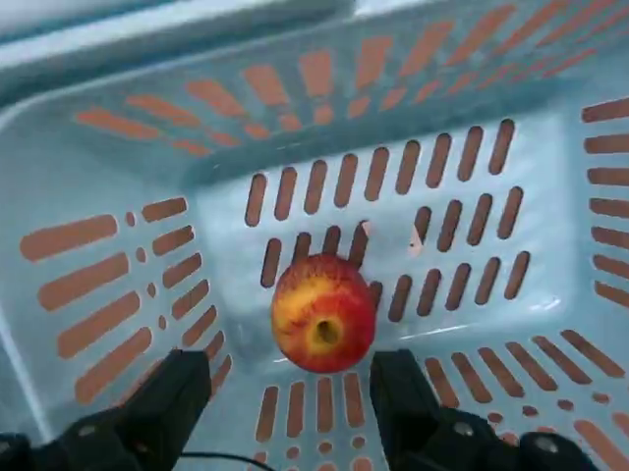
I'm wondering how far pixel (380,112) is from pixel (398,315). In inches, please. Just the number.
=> 5.8
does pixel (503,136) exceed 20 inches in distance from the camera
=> No
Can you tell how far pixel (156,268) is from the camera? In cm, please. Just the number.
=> 20.5
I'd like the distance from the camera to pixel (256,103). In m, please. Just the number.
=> 0.157
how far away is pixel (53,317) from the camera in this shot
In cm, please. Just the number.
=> 13.6
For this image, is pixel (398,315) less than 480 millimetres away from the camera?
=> Yes
